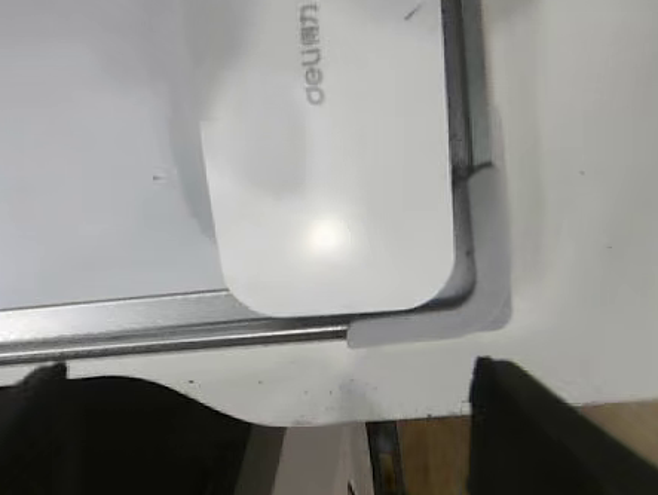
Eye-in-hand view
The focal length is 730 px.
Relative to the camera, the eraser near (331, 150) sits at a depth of 17.9 cm.
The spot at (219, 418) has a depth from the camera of 25.6 cm.
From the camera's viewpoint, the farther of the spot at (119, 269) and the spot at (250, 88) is the spot at (119, 269).
